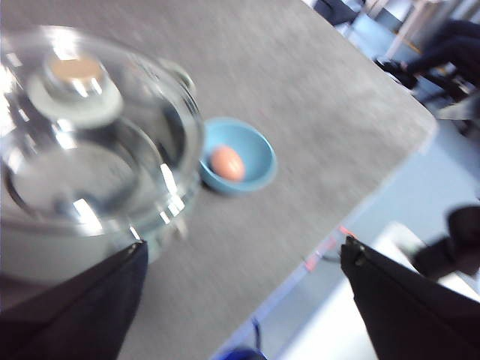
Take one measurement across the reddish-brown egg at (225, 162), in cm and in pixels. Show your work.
Physical span ≈ 5.8 cm
Opposite edges: (211, 153), (244, 174)
Span in the image = sqrt((244 - 211)^2 + (174 - 153)^2) = 39 px
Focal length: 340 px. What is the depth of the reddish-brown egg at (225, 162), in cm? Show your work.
Depth = focal length * physical span / span in the image = 340 * 5.8 / 39 = 50.6 cm
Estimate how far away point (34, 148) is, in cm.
38.4
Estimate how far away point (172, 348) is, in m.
0.356
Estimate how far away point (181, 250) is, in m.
0.419
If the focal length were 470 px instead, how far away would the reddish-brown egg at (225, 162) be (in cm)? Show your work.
Depth = focal length * physical span / span in the image = 470 * 5.8 / 39 = 69.9 cm
